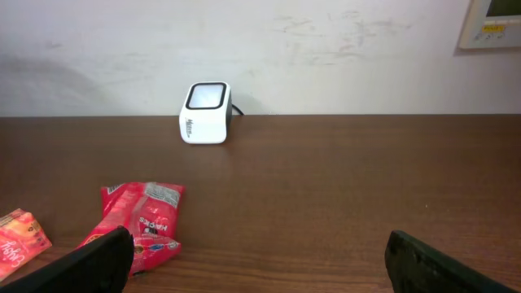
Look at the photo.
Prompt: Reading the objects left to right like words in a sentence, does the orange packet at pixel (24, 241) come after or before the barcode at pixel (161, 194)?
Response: before

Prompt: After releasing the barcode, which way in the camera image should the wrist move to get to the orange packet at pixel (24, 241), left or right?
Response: left

